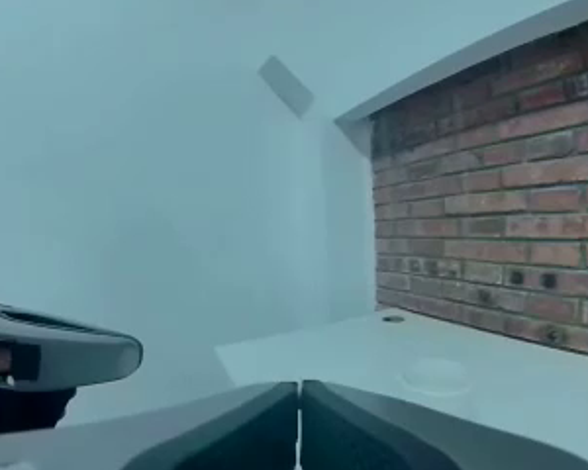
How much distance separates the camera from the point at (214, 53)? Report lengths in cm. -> 92.0 cm
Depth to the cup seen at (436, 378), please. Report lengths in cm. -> 33.4 cm
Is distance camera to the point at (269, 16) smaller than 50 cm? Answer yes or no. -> No
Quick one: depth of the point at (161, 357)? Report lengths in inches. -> 32.7 in
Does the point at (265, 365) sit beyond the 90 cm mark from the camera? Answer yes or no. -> No
